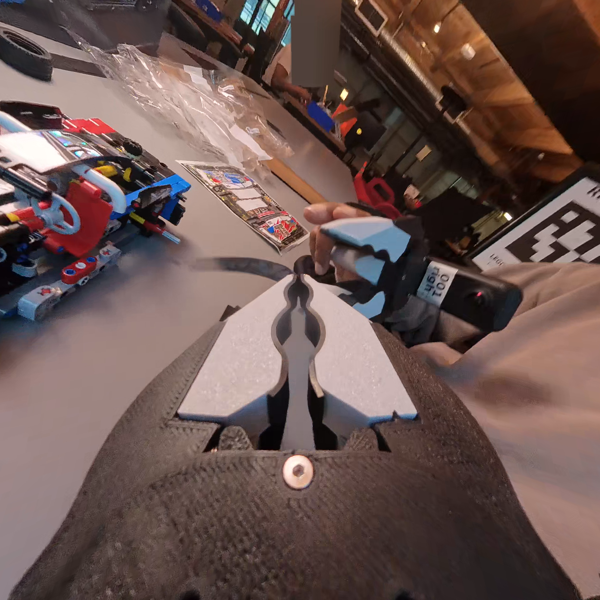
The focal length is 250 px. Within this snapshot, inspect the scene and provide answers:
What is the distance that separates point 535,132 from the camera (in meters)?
4.430

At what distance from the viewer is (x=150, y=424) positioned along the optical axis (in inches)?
2.44

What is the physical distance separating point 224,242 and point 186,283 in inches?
3.74

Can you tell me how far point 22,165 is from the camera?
4.92 inches

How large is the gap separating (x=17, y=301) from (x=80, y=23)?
50.0 cm

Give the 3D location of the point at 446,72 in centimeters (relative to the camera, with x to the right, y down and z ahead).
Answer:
(284.1, -443.4, 489.6)

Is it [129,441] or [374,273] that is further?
[374,273]

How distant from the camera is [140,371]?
16.1cm

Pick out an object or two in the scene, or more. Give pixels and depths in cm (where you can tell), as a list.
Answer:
- partly built lego car (74, 201)
- grey table (162, 324): 19.0 cm
- black tyre (26, 55): 26.4 cm
- sticker sheet (250, 201): 42.6 cm

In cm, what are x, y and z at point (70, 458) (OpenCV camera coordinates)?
(-10.9, 7.5, 11.9)

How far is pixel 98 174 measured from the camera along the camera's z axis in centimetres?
15.5

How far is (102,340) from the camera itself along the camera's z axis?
0.159m

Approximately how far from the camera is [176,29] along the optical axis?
0.782 metres

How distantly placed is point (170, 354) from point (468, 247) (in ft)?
15.856

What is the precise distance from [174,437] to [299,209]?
1.836ft

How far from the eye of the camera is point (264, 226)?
39.7 cm

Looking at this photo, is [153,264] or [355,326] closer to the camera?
[355,326]

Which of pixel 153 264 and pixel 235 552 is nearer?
pixel 235 552
